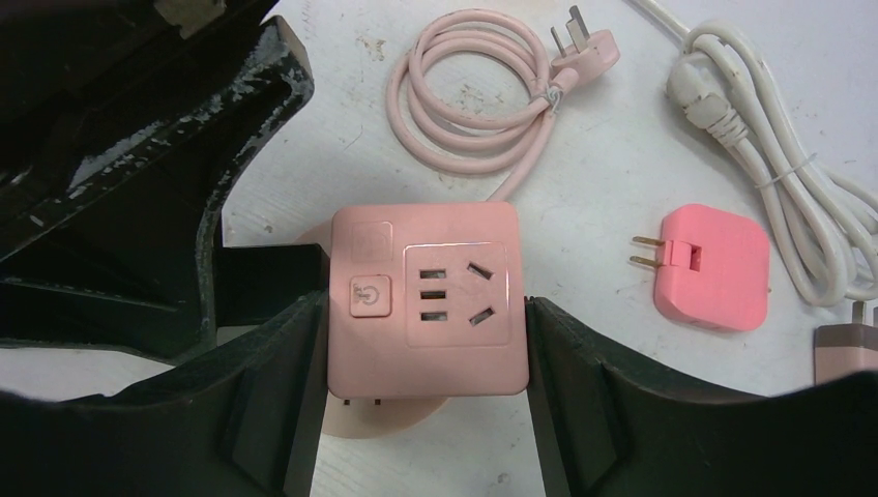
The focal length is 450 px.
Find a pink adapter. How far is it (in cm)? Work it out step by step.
Pixel: (428, 341)
Edge pixels: (329, 303), (522, 297)
Size in the image = sqrt((522 - 329)^2 + (303 - 297)^2) = 193 px
Physical size ≈ 5.8 cm
Depth = focal length * physical size / size in the image = 450 * 5.8 / 193 = 13.5 cm
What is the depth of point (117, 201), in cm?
9.5
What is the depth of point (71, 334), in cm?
11.8
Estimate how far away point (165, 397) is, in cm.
6.5
